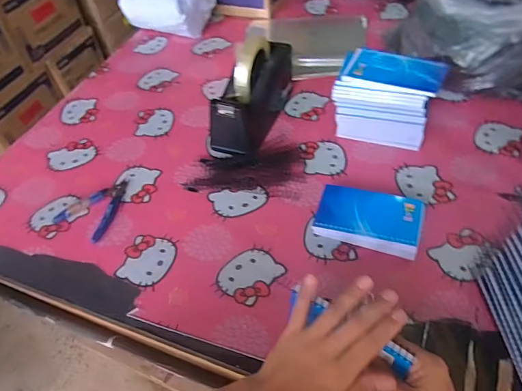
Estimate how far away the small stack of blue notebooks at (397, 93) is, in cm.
62.3
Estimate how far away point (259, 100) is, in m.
0.629
